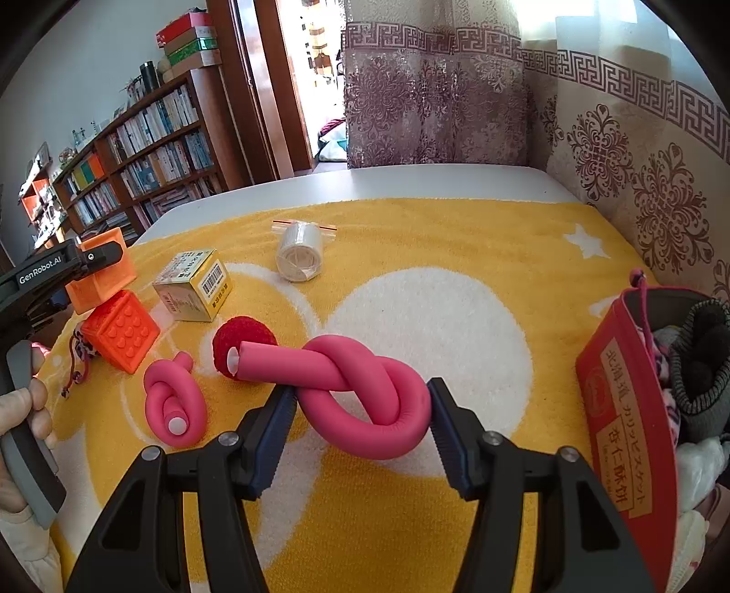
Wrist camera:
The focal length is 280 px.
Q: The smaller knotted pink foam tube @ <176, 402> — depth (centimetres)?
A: Approximately 13.9 cm
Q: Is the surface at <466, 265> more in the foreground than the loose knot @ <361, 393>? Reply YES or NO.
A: NO
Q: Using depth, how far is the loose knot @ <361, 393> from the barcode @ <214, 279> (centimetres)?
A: Approximately 16.8 cm
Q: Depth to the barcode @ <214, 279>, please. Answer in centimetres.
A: Approximately 20.7 cm
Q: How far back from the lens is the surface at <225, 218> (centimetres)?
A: Approximately 36.7 cm
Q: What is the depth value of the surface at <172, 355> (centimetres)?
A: Approximately 18.9 cm
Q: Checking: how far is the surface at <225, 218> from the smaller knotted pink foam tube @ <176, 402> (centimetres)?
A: Approximately 31.2 cm
